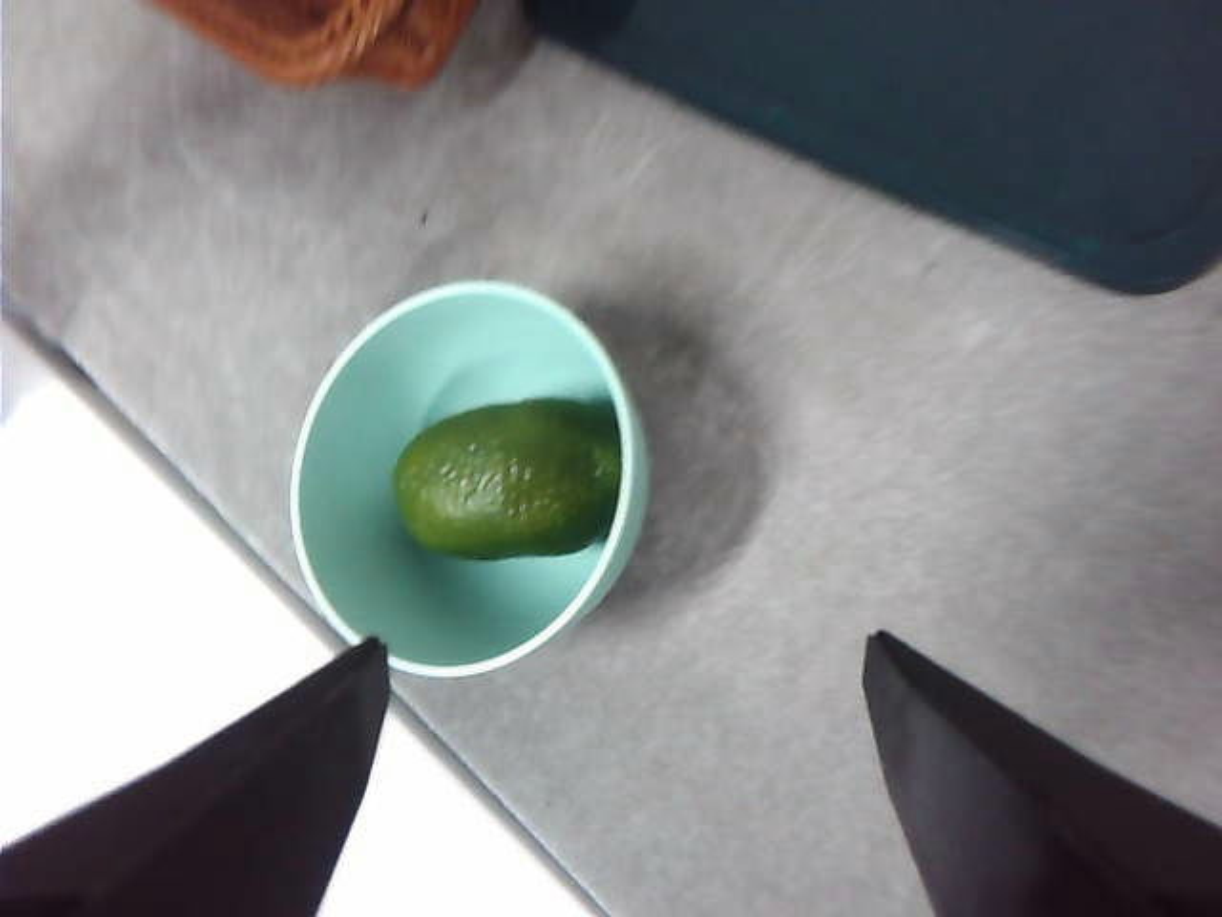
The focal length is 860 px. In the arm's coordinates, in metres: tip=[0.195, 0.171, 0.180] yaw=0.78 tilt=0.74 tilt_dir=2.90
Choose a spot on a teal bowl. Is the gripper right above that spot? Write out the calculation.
Teal bowl: at (455, 348)
Where the gripper would land: (844, 671)
Offset right in the image ≈ -0.119 m
Offset up in the image ≈ 0.107 m
Image right, in the arm's axes = (cos(yaw), sin(yaw)) = (cos(0.78), sin(0.78)) = (0.711, 0.703)
Image up, in the arm's axes = (-sin(yaw), cos(yaw)) = (-0.703, 0.711)
Move = offset right × image right + offset up × image up = -0.119 × (0.711, 0.703) + 0.107 × (-0.703, 0.711) = (-0.160, -0.008) m
Goal = tip + move = (0.195, 0.171) + (-0.160, -0.008) = (0.035, 0.163) m
Distance to move = √((-0.160)² + (-0.008)²) = 0.160 m
Lined up (within 0.02 m)? 0.160 ≥ 0.02, so no
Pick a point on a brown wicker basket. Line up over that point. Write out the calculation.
Brown wicker basket: at (302, 42)
Where the gripper would land: (844, 671)
Offset right in the image ≈ -0.163 m
Offset up in the image ≈ 0.215 m
Image right, in the arm's axes = (cos(yaw), sin(yaw)) = (cos(0.78), sin(0.78)) = (0.711, 0.703)
Image up, in the arm's axes = (-sin(yaw), cos(yaw)) = (-0.703, 0.711)
Move = offset right × image right + offset up × image up = -0.163 × (0.711, 0.703) + 0.215 × (-0.703, 0.711) = (-0.267, 0.038) m
Goal = tip + move = (0.195, 0.171) + (-0.267, 0.038) = (-0.072, 0.209) m
Distance to move = √((-0.267)² + 0.038²) = 0.270 m
Lined up before moving (within 0.02 m)? 0.270 ≥ 0.02, so no
